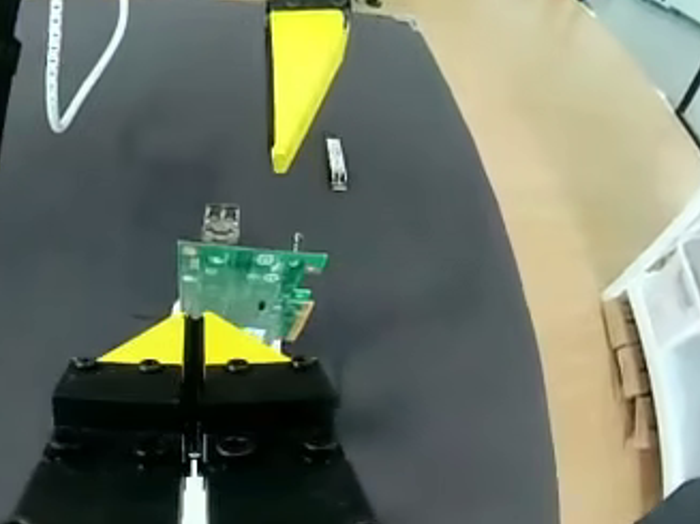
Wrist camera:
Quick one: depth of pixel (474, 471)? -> In this image, the depth of pixel (474, 471) is roughly 31.0 cm.
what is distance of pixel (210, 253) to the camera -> The estimated depth of pixel (210, 253) from the camera is 18.8 cm.
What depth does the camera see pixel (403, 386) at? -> The scene depth at pixel (403, 386) is 33.4 cm.
